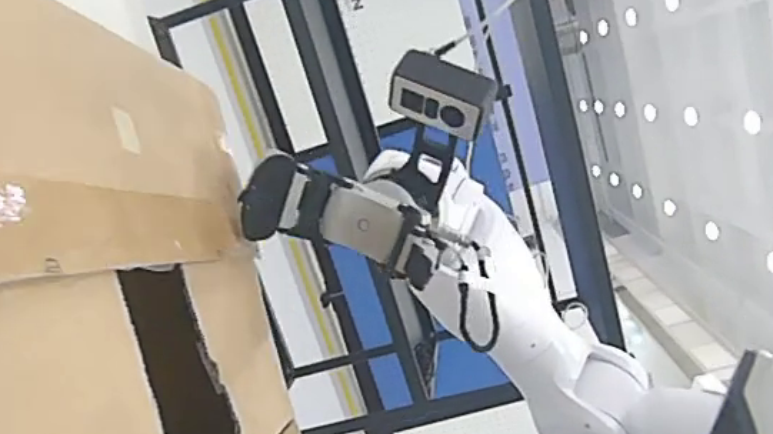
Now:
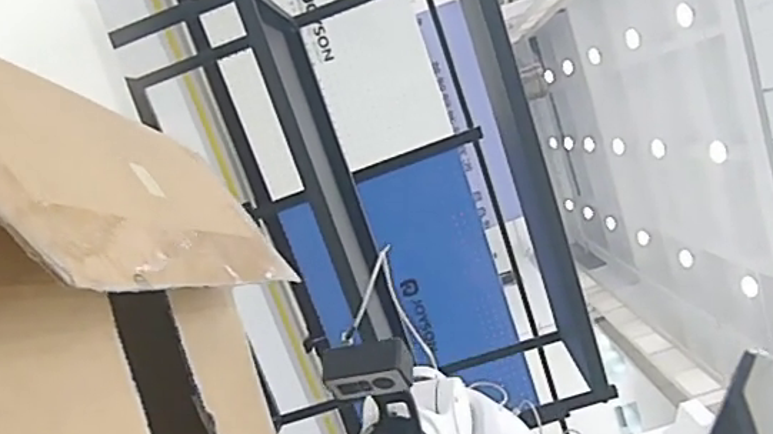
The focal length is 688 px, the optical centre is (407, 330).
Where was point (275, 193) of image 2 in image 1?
[297, 145]
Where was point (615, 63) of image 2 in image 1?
[652, 25]
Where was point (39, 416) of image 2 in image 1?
[34, 352]
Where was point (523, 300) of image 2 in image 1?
[543, 265]
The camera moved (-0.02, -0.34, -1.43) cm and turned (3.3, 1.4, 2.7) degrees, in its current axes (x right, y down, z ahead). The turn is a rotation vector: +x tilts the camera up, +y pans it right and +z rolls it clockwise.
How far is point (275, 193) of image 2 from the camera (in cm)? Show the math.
Match in image 1: (297, 145)
Lens distortion: small
Without the rotation = (297, 145) rotated by (-3.3, -1.4, -2.7) degrees = (274, 192)
Shift in x = 274 - 275 = -1 px, too small to triangulate
Estimated depth: about 328.0 cm
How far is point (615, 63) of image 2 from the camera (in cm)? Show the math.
Match in image 1: (652, 25)
Lens distortion: small
Without the rotation = (652, 25) rotated by (-3.3, -1.4, -2.7) degrees = (614, 63)
Shift in x = 614 - 615 = -1 px, too small to triangulate
Estimated depth: about 602.3 cm
